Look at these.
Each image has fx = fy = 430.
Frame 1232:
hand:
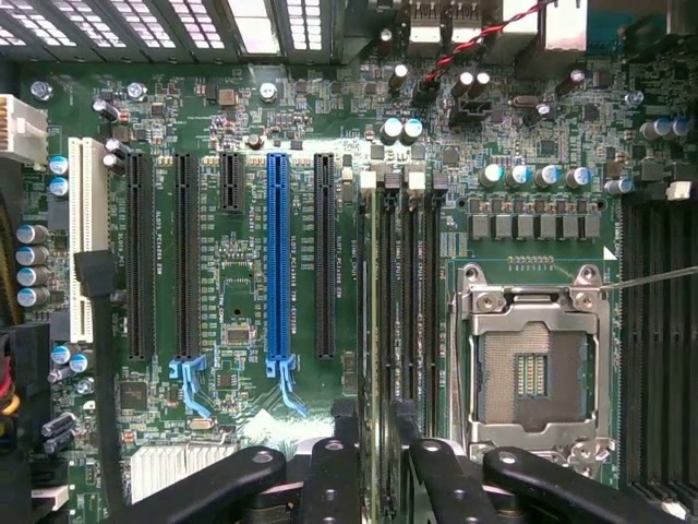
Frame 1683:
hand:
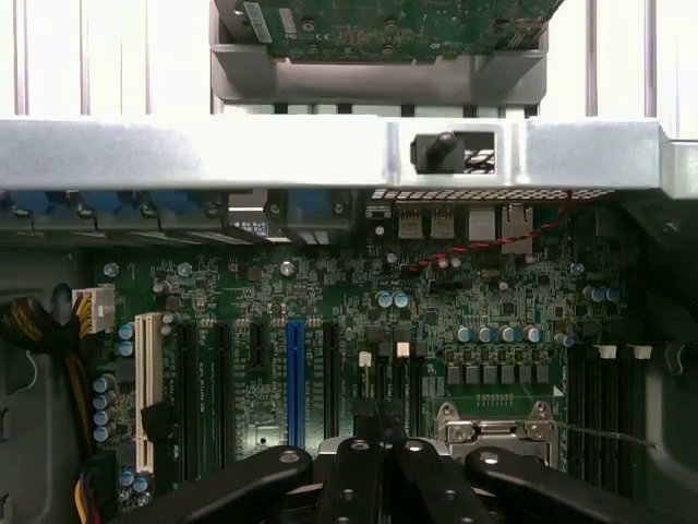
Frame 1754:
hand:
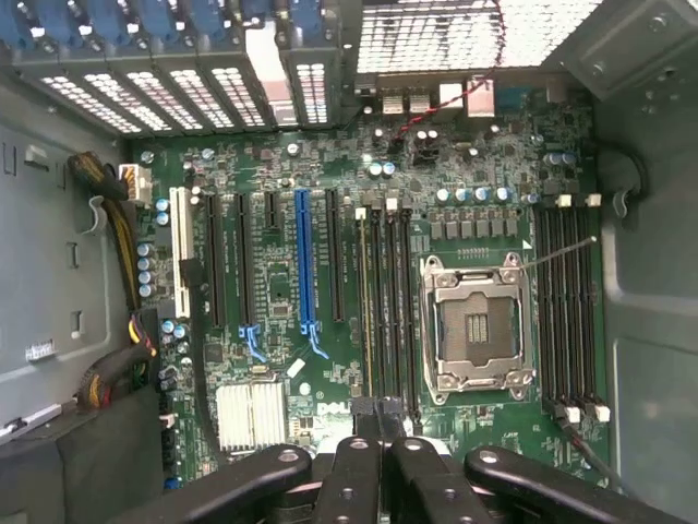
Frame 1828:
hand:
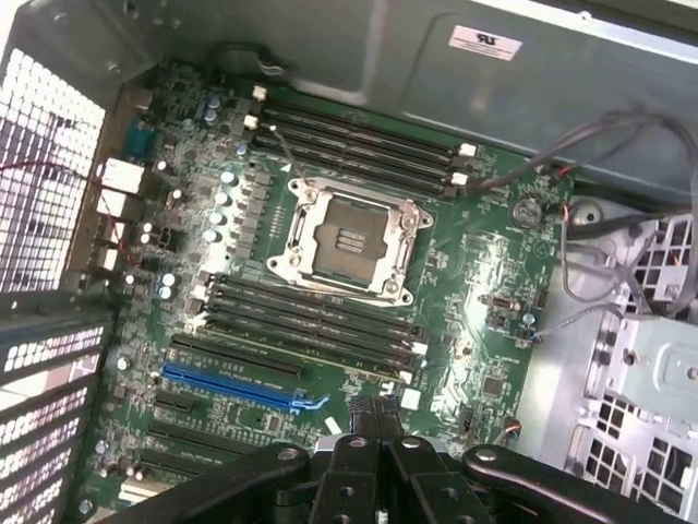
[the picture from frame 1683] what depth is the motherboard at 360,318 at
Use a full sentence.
Looking through the camera, the motherboard at 360,318 is about 24.9 centimeters away.
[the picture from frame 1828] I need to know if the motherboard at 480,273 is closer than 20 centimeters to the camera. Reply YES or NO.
NO
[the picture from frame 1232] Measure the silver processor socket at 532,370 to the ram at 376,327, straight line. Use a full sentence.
Between the silver processor socket at 532,370 and the ram at 376,327, the distance is 7.6 centimeters.
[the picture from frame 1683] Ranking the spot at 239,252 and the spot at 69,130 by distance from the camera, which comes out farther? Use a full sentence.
Checking the spot at 239,252 against the spot at 69,130, the farther from the camera turns out to be the spot at 239,252.
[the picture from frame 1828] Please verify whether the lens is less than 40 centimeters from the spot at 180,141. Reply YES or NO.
YES
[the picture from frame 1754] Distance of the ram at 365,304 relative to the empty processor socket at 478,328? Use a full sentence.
The empty processor socket at 478,328 and the ram at 365,304 are 8.0 centimeters apart.
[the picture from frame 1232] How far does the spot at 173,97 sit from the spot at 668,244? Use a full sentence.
As the crow flies, the spot at 668,244 to the spot at 173,97 is 23.8 centimeters.
